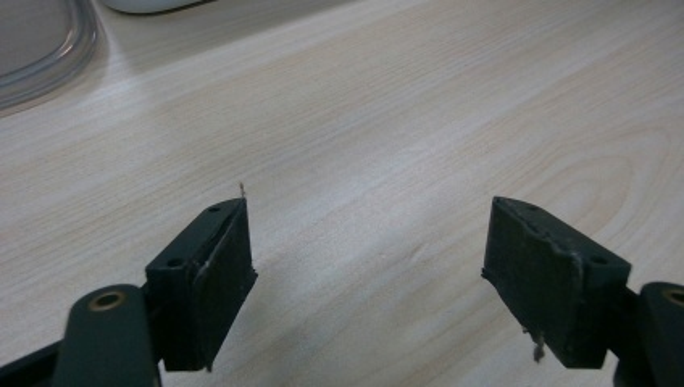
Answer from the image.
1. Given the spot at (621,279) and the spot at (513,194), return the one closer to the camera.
The spot at (621,279).
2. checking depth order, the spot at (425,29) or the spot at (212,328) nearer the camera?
The spot at (212,328).
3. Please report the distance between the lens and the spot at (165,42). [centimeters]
About 16.4 cm.
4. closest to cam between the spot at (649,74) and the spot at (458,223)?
The spot at (458,223).
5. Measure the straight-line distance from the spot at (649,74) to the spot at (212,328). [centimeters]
About 23.4 cm.
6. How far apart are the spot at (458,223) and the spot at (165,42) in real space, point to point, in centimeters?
About 15.5 cm.
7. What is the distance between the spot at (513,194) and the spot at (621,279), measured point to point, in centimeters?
About 7.9 cm.
